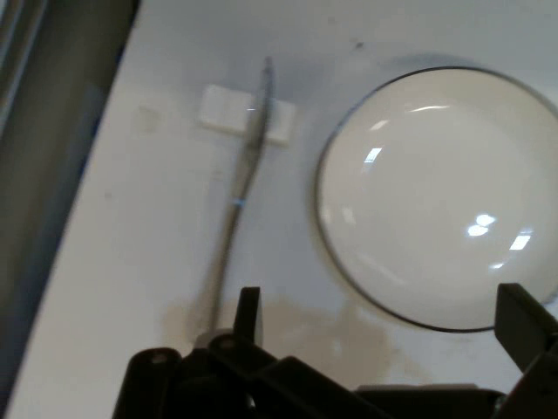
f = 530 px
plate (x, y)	column 436, row 192
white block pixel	column 229, row 112
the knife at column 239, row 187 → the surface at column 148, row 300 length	11 cm
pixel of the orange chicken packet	can't see any orange chicken packet
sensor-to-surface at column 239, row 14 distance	43 cm
